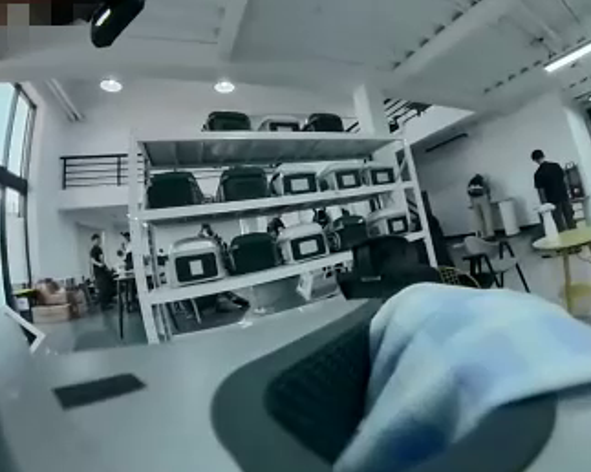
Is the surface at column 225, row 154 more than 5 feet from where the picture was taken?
yep
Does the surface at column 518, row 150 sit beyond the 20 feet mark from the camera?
nope
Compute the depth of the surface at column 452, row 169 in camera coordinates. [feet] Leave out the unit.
16.1
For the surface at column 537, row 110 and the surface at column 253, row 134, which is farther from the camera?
surface at column 537, row 110
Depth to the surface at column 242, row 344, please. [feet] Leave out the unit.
5.8
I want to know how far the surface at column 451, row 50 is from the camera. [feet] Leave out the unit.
6.7
